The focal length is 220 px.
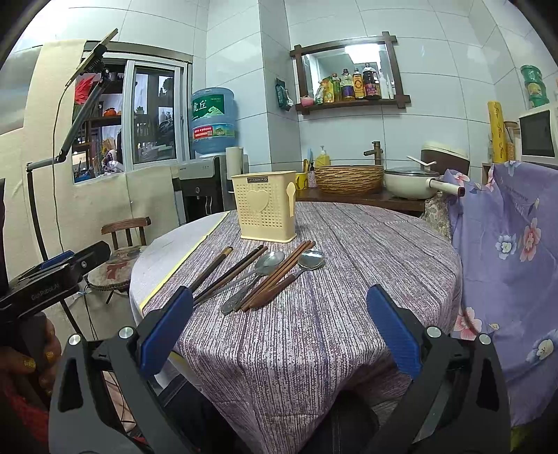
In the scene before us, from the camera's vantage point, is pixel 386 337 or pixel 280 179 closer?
pixel 386 337

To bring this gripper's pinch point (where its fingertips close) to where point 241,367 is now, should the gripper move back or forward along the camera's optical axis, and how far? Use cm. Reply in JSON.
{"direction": "forward", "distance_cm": 4.6}

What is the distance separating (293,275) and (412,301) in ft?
0.59

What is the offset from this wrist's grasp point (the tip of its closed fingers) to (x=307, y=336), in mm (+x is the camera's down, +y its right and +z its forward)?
(80, 29, 75)

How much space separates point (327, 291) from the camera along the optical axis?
283 mm

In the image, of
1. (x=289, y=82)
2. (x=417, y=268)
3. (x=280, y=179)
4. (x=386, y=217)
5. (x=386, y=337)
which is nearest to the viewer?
(x=386, y=337)

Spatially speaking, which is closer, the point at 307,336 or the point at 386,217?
the point at 307,336

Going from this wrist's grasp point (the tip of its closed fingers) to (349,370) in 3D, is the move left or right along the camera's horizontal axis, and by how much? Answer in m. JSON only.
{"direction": "right", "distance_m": 0.066}

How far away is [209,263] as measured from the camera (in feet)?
1.29

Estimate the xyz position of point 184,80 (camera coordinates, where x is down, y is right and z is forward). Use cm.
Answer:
(-95.2, -62.9, 107.8)

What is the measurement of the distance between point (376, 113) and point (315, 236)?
1.09m

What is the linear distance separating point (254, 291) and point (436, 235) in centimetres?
44.1

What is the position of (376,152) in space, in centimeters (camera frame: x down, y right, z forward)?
(-42.7, 57.2, 112.3)

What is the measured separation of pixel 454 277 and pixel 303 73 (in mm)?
1526

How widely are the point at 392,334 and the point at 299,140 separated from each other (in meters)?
1.49

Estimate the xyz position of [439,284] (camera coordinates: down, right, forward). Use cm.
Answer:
(8.8, 23.8, 24.6)

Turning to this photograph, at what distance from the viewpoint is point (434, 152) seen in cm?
83.5

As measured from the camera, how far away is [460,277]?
26.5 cm

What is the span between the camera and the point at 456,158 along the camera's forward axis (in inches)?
30.33

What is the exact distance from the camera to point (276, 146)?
1.18m

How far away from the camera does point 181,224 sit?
1.23 metres

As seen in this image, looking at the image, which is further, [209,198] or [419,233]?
[209,198]

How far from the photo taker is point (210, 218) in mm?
756

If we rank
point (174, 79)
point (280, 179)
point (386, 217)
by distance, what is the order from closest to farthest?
point (280, 179), point (386, 217), point (174, 79)

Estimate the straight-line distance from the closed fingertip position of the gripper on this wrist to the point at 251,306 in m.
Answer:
0.15

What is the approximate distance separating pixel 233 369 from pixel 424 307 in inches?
9.36

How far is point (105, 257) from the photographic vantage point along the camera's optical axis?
0.472ft
